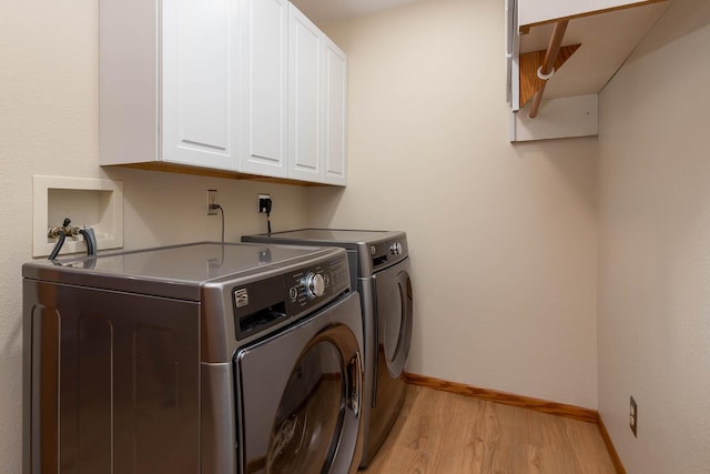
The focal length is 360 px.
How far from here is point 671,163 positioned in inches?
40.8

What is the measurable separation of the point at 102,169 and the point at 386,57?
174 cm

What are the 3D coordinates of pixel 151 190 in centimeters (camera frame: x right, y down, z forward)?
(-80, -18, 142)

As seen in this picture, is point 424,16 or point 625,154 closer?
point 625,154

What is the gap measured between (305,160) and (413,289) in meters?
1.02

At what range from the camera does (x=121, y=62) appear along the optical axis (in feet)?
3.86

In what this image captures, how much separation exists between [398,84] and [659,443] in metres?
2.07

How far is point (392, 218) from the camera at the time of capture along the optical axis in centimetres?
230

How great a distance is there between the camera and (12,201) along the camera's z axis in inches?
40.2

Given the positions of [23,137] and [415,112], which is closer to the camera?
[23,137]

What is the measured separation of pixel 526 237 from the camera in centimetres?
199

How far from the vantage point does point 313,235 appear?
1.95 metres

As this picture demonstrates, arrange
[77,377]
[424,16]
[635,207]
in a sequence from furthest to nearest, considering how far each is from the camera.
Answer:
1. [424,16]
2. [635,207]
3. [77,377]

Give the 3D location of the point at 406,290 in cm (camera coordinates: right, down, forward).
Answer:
(28, 28, 192)

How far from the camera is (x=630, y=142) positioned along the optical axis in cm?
135

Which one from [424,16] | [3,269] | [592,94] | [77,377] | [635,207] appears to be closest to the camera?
[77,377]

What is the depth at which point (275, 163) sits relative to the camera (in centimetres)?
168

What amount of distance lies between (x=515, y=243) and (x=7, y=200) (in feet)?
6.98

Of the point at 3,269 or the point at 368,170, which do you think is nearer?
the point at 3,269

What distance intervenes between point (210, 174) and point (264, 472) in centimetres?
132

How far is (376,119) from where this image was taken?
2.32 meters

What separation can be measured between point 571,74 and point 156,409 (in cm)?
187

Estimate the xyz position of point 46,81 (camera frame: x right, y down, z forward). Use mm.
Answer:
(-933, -469, 1088)
